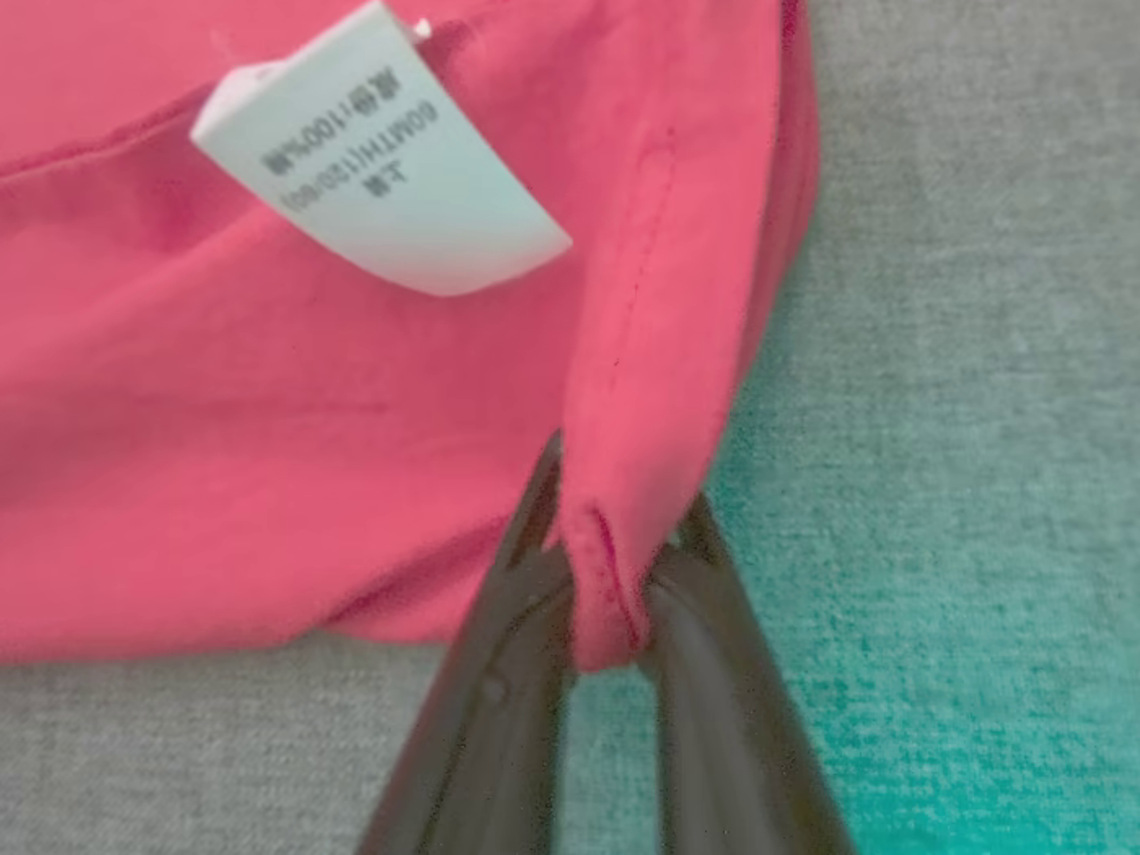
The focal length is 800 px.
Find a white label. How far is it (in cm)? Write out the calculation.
Location: (380, 153)
Edge pixels: (285, 61), (460, 294)
Size in pixels = sqrt((460 - 285)**2 + (294 - 61)**2) = 291 px
Real size ~ 3.5 cm
Depth = focal length * real size / size in pixels = 800 * 3.5 / 291 = 9.6 cm
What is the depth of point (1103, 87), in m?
0.109
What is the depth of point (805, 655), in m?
0.094
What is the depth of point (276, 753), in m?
0.103
